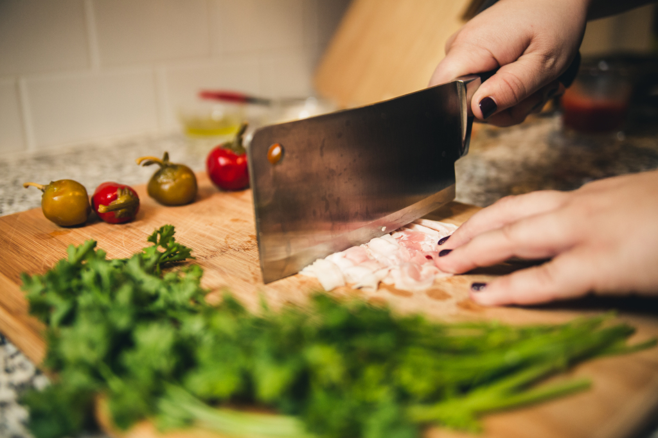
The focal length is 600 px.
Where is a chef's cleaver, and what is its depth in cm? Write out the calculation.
Position in the image: (354, 173)
Endpoints: (257, 227), (480, 81)
Apparent size = √((480 − 257)² + (227 − 81)²) = 267 px
True size ≈ 17.9 cm
Distance from the camera = focal length × true size ÷ apparent size = 600 × 17.9 ÷ 267 = 40.2 cm
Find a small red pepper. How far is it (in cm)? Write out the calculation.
Position in the image: (229, 164)
Endpoints: (224, 189), (243, 123)
Apparent size = √((243 − 224)² + (189 − 123)²) = 69 px
True size ≈ 5.9 cm
Distance from the camera = focal length × true size ÷ apparent size = 600 × 5.9 ÷ 69 = 51.3 cm
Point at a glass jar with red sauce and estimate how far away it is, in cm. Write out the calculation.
Position in the image: (597, 99)
Endpoints: (574, 129), (621, 67)
Apparent size = √((621 − 574)² + (129 − 67)²) = 78 px
True size ≈ 8.4 cm
Distance from the camera = focal length × true size ÷ apparent size = 600 × 8.4 ÷ 78 = 64.6 cm
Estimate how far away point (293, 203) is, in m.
0.379
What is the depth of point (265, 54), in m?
0.805
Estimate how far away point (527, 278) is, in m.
0.338
